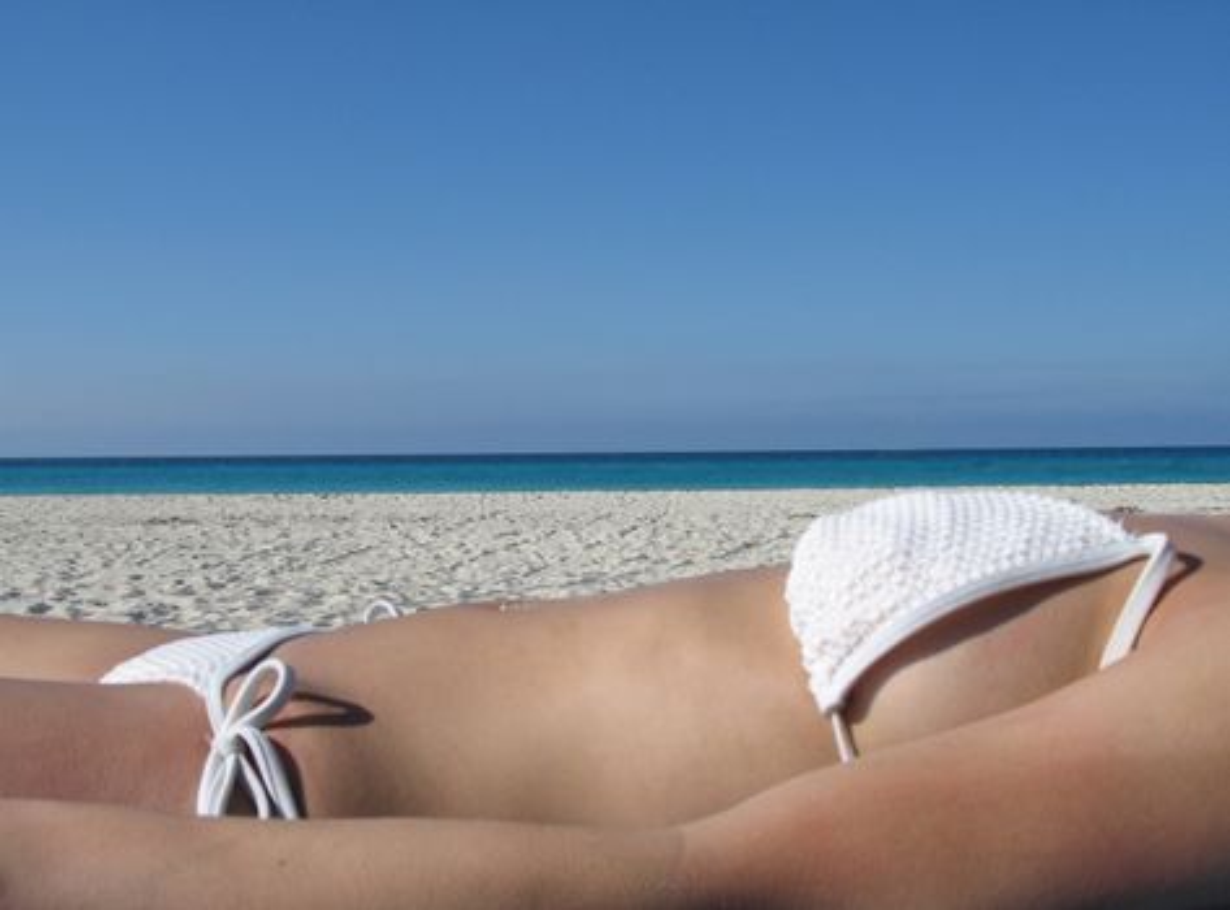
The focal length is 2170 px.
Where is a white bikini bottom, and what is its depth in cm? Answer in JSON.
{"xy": [235, 716], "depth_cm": 129.4}
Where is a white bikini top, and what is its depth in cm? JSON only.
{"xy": [942, 575], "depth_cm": 131.8}
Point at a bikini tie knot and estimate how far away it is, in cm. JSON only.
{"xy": [248, 744], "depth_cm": 126.4}
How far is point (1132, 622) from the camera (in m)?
1.304
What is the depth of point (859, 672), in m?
1.295
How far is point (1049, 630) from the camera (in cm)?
131.4
